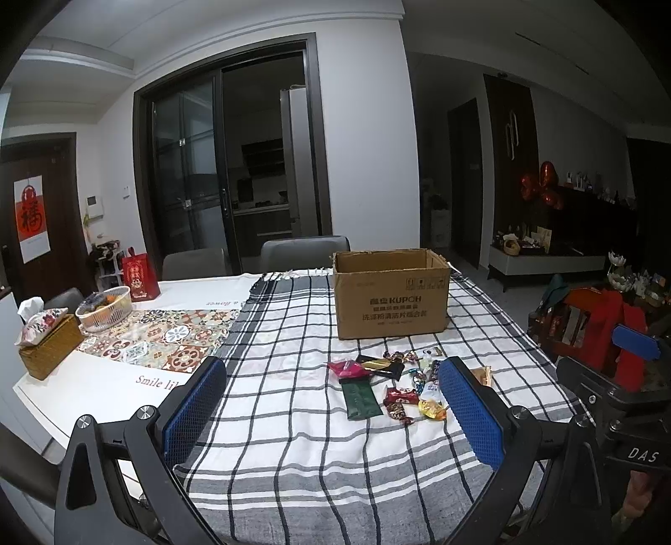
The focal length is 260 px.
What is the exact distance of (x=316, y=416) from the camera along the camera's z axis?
1.161 feet

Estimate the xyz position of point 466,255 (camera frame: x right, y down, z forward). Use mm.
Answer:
(1792, -403, 3110)

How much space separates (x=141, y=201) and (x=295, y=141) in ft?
4.413

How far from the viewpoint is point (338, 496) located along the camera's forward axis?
22.7cm

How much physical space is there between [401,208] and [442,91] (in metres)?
2.562

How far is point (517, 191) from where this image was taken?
6.863 feet

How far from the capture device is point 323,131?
1424 mm

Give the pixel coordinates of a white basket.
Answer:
(107,311)

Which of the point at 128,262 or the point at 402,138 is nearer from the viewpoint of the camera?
the point at 128,262

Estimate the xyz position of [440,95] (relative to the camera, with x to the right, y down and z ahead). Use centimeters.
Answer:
(151.5, -265.3, 264.4)

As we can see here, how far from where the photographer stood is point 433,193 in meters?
3.655

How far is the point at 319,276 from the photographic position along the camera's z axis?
2.999ft

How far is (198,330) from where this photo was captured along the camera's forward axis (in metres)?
0.610

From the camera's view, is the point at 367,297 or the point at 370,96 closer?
the point at 367,297

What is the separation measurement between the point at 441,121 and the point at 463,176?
3.501ft

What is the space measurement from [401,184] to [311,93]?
85.1cm

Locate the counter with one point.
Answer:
(84, 390)

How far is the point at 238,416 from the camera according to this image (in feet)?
1.157
